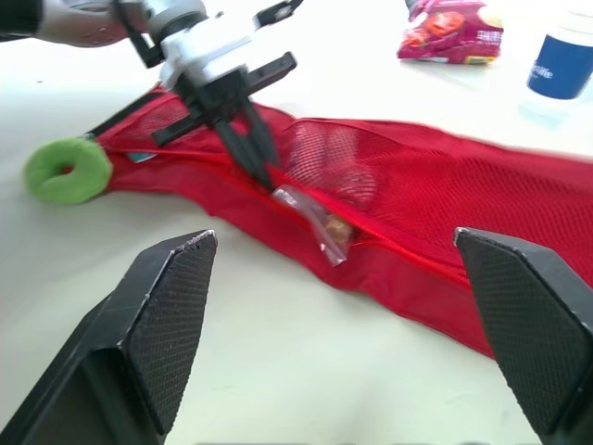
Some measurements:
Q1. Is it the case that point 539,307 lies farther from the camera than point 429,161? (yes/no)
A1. no

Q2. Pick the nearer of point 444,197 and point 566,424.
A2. It's point 566,424.

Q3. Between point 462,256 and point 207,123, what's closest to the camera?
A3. Point 462,256 sits closer.

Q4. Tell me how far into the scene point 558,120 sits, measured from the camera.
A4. 40.2cm or so.

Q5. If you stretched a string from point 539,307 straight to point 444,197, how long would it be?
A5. Straight line: 19.7cm.

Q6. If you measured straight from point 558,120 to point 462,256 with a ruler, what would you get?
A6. Around 41.0cm.

